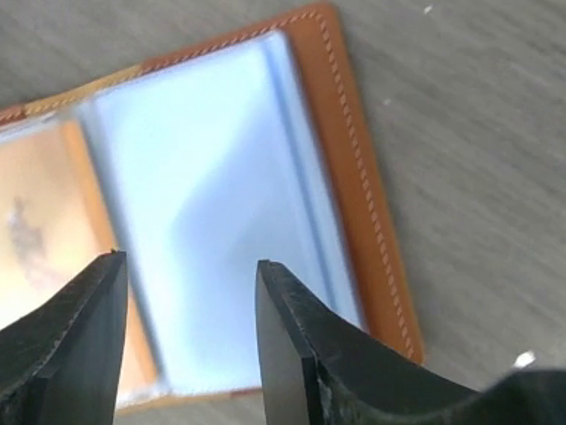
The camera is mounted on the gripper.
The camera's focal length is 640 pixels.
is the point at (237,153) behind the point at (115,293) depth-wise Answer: yes
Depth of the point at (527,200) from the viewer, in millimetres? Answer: about 174 millimeters
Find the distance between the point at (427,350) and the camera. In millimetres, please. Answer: about 184 millimeters
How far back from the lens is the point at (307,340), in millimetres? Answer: about 94 millimeters
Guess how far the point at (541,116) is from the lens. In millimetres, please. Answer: about 170 millimeters
